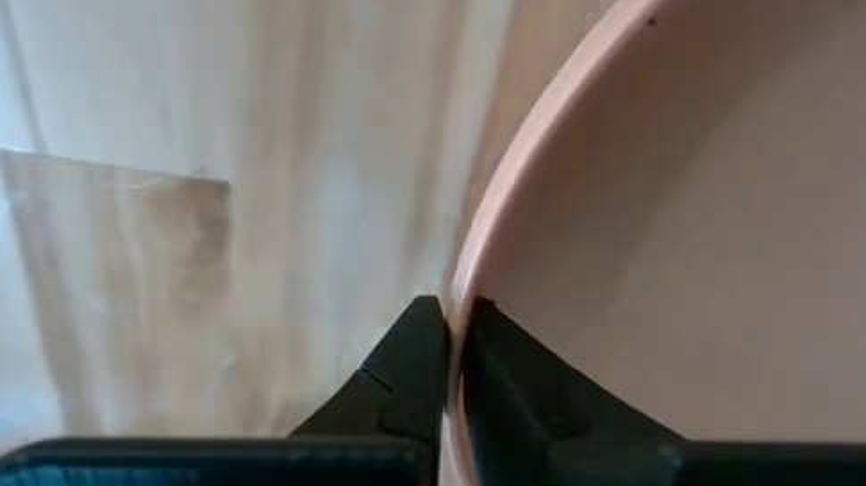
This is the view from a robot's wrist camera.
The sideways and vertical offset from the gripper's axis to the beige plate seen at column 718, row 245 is 5.2 cm right and 1.3 cm up.
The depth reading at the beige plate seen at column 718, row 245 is 11.4 cm.
